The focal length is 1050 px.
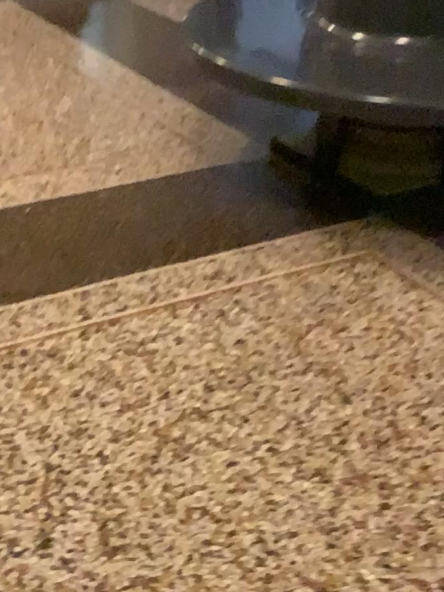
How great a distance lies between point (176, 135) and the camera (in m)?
3.52

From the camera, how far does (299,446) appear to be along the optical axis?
2074 millimetres

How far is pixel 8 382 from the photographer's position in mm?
2221

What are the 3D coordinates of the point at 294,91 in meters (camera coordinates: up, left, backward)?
(0.51, -0.18, -2.75)

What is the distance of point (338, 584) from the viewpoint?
174cm

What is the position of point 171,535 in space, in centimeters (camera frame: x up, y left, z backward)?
(-42, 9, -183)

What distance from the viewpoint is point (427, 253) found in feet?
9.35

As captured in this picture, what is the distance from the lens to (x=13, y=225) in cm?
287

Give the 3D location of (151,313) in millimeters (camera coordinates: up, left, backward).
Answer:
(-41, 168, -2499)

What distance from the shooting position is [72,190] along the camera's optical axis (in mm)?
3091

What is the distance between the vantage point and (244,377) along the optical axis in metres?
2.28

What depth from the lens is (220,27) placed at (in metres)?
3.05

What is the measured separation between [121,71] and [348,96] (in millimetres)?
1623
